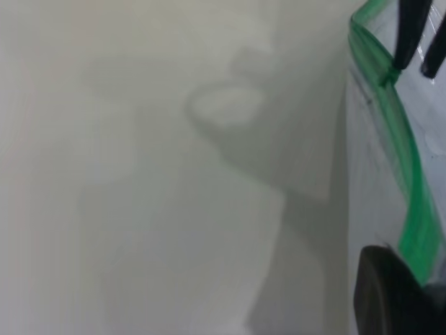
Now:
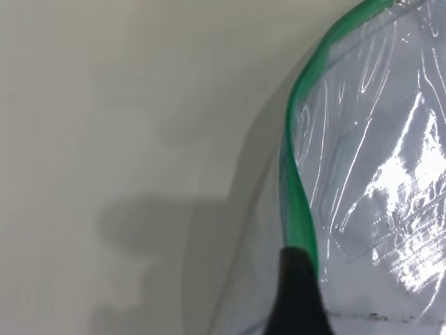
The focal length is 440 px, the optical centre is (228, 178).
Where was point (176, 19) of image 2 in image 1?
[113, 214]
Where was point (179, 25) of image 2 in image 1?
[117, 219]
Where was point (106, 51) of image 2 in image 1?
[50, 266]
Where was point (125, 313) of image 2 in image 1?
out of view
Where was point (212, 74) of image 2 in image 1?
[158, 256]
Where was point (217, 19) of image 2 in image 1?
[152, 203]
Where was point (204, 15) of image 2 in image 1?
[138, 203]
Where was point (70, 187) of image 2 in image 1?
out of view
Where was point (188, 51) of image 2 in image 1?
[130, 241]
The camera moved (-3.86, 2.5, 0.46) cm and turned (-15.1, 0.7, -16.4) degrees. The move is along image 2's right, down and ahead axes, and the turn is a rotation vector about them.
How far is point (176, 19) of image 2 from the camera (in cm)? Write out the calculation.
Match in image 1: (113, 214)
Lens distortion: small
Corrected for the turn = (113, 214) rotated by (15.1, -0.7, 16.4) degrees = (116, 63)
Parallax in x = 116 - 176 = -60 px
Pixels from centre = 116 - 228 = -112 px
Depth = (focal length × move right - pixels from centre × move ahead) / parallax = (440 × (-3.86) - (-112) × 0.46) / (-60) = (-1698.4 - (-51.52)) / (-60) = -1646.88 / (-60) = 27.4 cm
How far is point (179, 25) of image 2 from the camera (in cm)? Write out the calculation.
Match in image 1: (117, 219)
Lens distortion: small
Corrected for the turn = (117, 219) rotated by (15.1, -0.7, 16.4) degrees = (119, 69)
Parallax in x = 119 - 179 = -60 px
Pixels from centre = 119 - 228 = -109 px
Depth = (focal length × move right - pixels from centre × move ahead) / parallax = (440 × (-3.86) - (-109) × 0.46) / (-60) = (-1698.4 - (-50.14)) / (-60) = -1648.26 / (-60) = 27.5 cm
